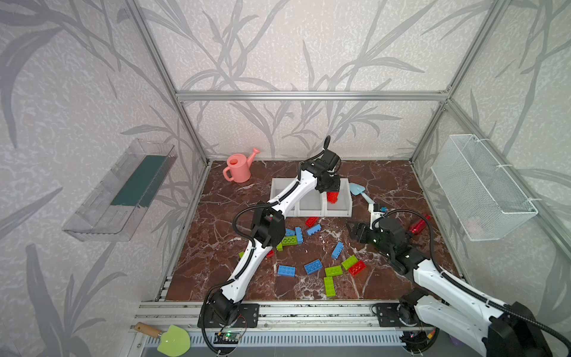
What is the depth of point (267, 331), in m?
0.73
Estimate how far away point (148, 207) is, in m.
0.65
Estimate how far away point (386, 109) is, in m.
1.04
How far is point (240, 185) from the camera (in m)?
1.12
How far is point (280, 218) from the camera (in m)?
0.60
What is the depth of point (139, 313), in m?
0.76
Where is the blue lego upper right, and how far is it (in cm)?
(318, 228), 93.6 cm
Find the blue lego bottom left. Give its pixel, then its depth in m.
(283, 270), 0.835 m
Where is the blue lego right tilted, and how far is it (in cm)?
(339, 247), 88.1 cm
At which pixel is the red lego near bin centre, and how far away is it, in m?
(311, 222), 0.960 m
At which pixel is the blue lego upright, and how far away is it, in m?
(298, 231), 0.923 m
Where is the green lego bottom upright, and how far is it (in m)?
(329, 281), 0.810 m
